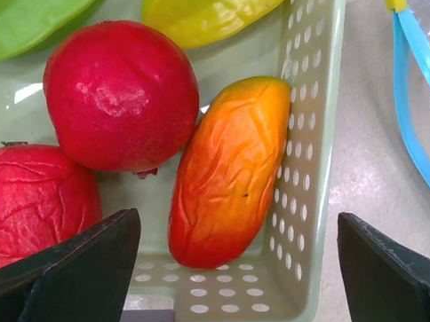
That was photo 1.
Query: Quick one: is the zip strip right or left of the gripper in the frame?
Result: right
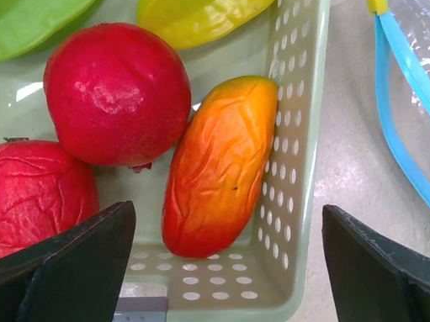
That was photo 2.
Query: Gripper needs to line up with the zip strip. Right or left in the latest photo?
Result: right
